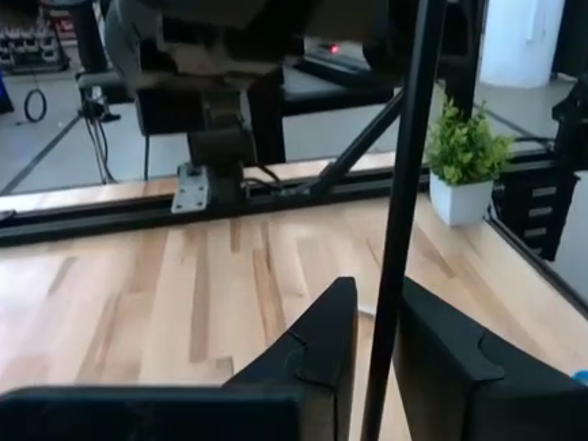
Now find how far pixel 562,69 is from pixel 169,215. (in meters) Around 4.336 m.
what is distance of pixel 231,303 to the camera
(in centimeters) Roughly 51.3 cm from the viewpoint.
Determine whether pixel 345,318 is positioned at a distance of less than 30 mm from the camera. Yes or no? No
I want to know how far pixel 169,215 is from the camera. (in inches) I'd say 26.6 in.
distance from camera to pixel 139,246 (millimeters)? I'd estimate 636 mm.
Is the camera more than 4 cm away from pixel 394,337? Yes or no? Yes
